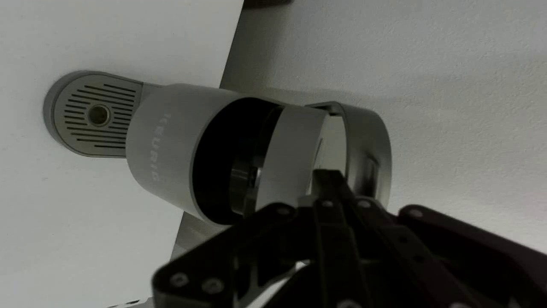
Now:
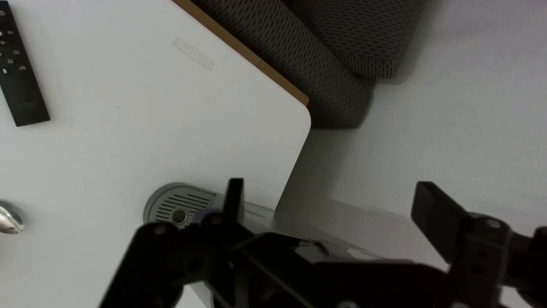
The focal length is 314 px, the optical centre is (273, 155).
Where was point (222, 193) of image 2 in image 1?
[150, 82]
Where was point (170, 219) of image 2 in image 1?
[86, 119]
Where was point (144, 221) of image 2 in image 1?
[49, 126]
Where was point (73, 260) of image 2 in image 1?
out of view
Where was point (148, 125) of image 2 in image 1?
out of view
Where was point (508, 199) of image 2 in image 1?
[451, 60]
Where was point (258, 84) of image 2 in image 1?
out of view
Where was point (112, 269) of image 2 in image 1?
[18, 193]
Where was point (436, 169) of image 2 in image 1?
[380, 39]
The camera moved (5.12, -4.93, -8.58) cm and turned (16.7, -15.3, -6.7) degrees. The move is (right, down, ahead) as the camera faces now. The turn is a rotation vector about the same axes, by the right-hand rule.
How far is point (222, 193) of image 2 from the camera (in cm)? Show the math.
In image 1: (150, 82)
Lens distortion: small
Without the rotation = (150, 82) rotated by (-16.7, 15.3, 6.7) degrees = (245, 169)
Parallax in y = 169 - 193 = -24 px
Pixels from centre = 169 - 155 = 14 px
Depth = (focal length * move down - pixels from centre * move ahead) / parallax = (314 * (-4.93) - 14 * (-8.58)) / (-24) = (-1548.02 - (-120.12)) / (-24) = -1427.9 / (-24) = 59.5 cm
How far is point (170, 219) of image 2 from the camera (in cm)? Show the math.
In image 1: (86, 119)
Lens distortion: small
Without the rotation = (86, 119) rotated by (-16.7, 15.3, 6.7) degrees = (186, 196)
Parallax in y = 196 - 219 = -23 px
Pixels from centre = 196 - 155 = 41 px
Depth = (focal length * move down - pixels from centre * move ahead) / parallax = (314 * (-4.93) - 41 * (-8.58)) / (-23) = (-1548.02 - (-351.78)) / (-23) = -1196.24 / (-23) = 52.0 cm
